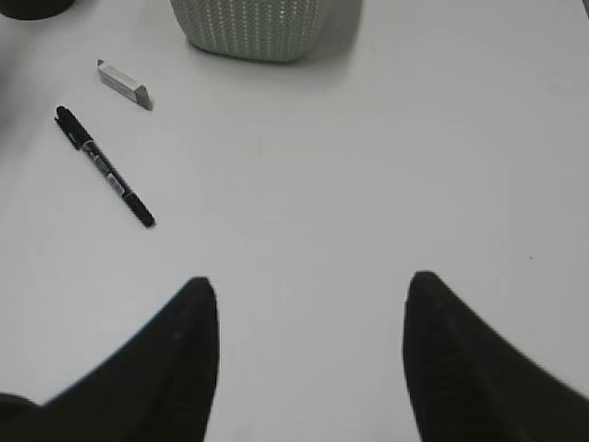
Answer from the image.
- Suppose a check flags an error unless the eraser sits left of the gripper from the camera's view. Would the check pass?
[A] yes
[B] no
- [A]
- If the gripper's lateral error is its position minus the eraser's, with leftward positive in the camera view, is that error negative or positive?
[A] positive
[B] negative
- [B]
